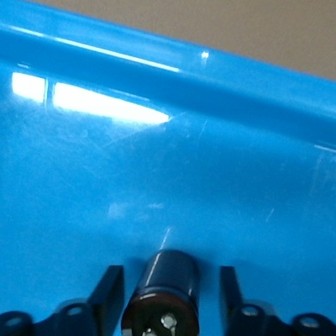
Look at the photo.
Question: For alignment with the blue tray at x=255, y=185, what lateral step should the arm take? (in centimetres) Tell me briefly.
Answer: Measured left/right from the fingertips, the blue tray at x=255, y=185 sits 4.2 cm to the right.

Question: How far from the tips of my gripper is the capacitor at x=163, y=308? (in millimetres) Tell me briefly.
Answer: The capacitor at x=163, y=308 lies roughly 44 mm from the fingertips.

